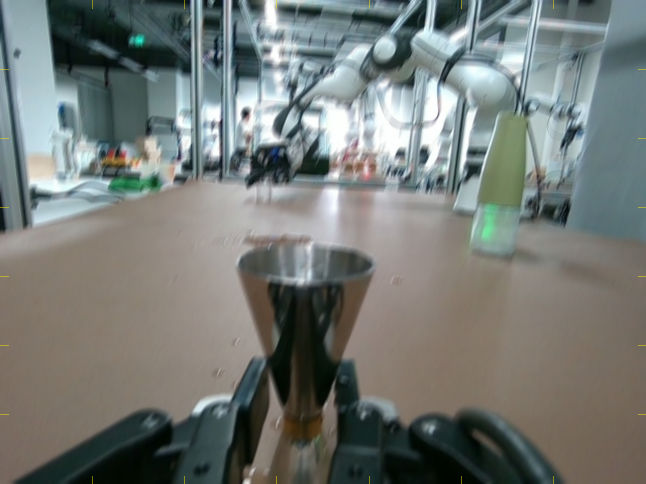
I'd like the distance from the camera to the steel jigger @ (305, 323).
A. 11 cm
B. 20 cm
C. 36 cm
A
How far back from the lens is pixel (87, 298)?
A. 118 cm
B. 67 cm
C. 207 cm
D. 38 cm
D
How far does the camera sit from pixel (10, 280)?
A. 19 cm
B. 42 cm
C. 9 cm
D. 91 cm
B
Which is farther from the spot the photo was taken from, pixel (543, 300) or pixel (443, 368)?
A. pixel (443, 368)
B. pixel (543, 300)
B
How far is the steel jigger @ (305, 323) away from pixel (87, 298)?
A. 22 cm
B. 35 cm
B
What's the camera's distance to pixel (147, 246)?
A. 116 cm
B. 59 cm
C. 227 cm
B
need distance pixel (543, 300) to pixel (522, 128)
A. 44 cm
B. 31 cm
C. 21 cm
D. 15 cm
B
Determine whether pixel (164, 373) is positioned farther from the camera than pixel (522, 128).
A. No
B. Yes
A
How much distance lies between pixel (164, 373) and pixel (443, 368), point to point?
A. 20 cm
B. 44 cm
A
